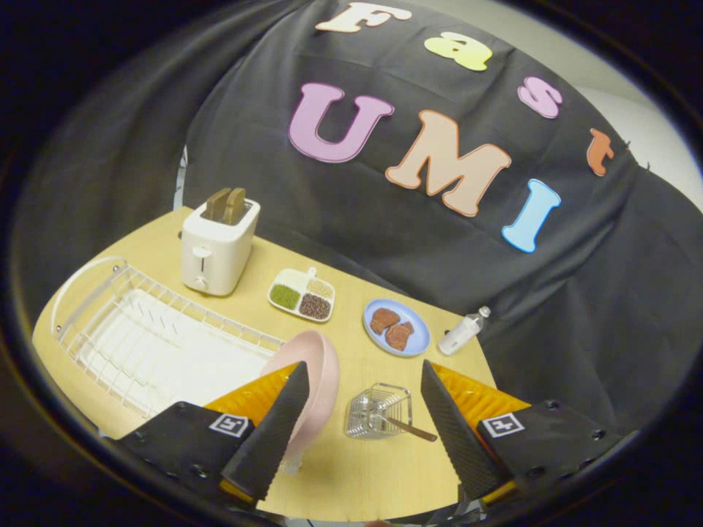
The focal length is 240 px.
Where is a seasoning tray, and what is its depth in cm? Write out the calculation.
Location: (301, 295)
Edge pixels: (273, 281), (334, 301)
Span in pixels = √((334 − 273)² + (301 − 281)²) = 64 px
Actual span ≈ 17.0 cm
Distance = focal length × actual span ÷ span in pixels = 240 × 17.0 ÷ 64 = 63.8 cm
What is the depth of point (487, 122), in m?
0.568
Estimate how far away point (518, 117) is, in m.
0.537
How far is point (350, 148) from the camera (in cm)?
64.9
